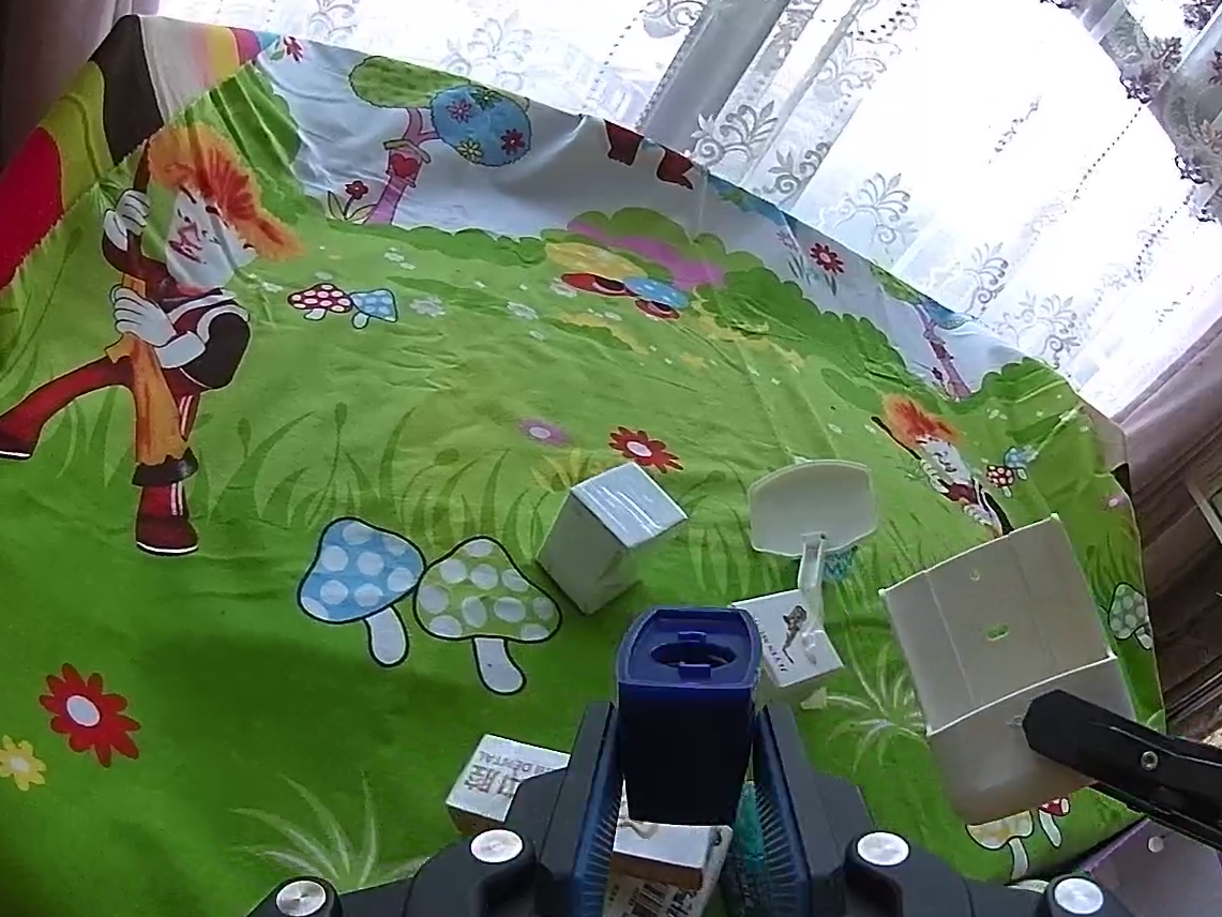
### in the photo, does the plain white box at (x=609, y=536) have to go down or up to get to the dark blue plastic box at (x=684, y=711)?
down

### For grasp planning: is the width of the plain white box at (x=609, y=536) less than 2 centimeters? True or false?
false

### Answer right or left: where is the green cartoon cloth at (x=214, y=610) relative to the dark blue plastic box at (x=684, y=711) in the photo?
left

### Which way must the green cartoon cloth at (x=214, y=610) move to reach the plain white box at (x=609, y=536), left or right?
right

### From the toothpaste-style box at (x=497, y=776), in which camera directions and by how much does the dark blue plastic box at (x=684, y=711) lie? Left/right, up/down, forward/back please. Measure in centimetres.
5.8 centimeters to the right; 4.3 centimeters up; 8.2 centimeters back

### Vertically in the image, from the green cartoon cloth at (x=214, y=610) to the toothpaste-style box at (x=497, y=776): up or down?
down

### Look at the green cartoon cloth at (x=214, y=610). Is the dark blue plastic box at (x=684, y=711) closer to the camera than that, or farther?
closer

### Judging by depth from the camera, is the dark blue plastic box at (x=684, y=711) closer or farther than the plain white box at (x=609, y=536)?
closer

